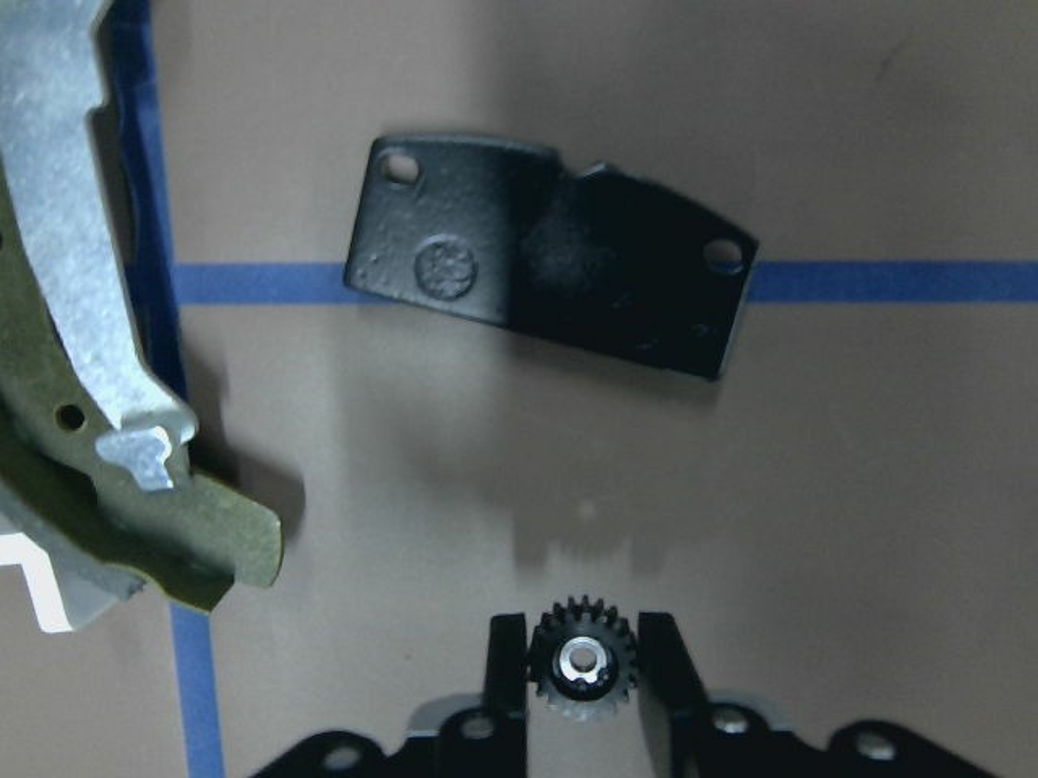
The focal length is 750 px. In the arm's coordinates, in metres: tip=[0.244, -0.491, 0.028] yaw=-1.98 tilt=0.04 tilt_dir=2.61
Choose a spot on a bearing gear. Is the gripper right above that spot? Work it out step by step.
Bearing gear: at (581, 647)
Spot straight below the gripper: (581, 661)
Gap right in the image ~ -0.001 m
Gap up in the image ~ 0.009 m
Image right, in the arm's axes = (cos(yaw), sin(yaw)) = (cos(-1.98), sin(-1.98)) = (-0.398, -0.917)
Image up, in the arm's axes = (-sin(yaw), cos(yaw)) = (0.917, -0.398)
Move = gap right * image right + gap up * image up = -0.001 * (-0.398, -0.917) + 0.009 * (0.917, -0.398) = (0.009, -0.003) m
Goal = tip + move = (0.244, -0.491) + (0.009, -0.003) = (0.253, -0.494) m
Length of the move = sqrt(0.009**2 + (-0.003)**2) = 0.009 m
Lined up (within 0.02 m)? 0.009 < 0.02, so yes
